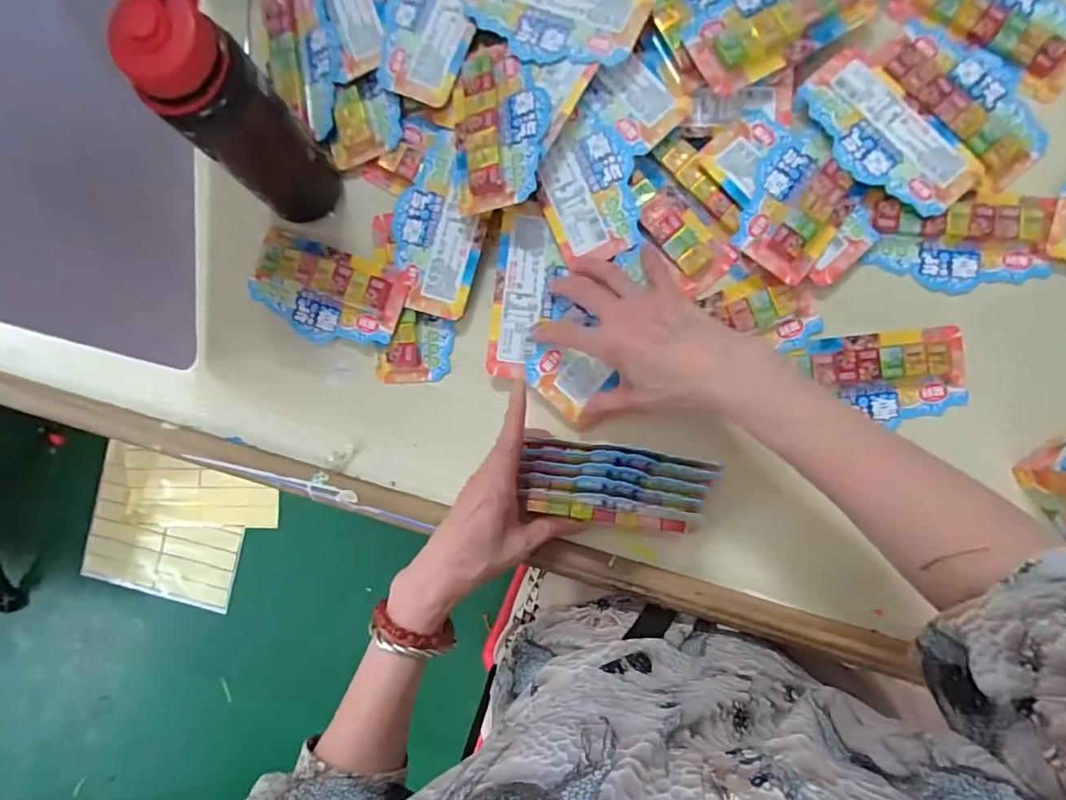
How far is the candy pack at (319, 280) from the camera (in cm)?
44.5
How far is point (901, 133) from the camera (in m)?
0.403
